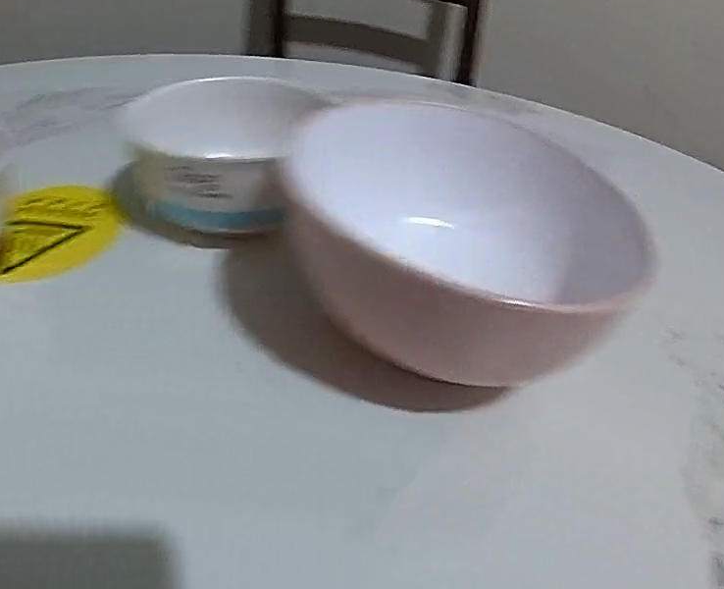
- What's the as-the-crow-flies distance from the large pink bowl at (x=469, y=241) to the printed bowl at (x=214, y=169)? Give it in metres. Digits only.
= 0.131
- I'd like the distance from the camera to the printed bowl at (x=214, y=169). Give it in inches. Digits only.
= 10.3
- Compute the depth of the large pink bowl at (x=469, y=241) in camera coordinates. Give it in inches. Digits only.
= 12.2
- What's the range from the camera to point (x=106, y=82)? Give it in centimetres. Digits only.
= 49.4
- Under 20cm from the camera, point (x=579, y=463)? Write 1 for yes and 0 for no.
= 0
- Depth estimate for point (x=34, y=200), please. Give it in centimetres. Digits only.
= 33.4
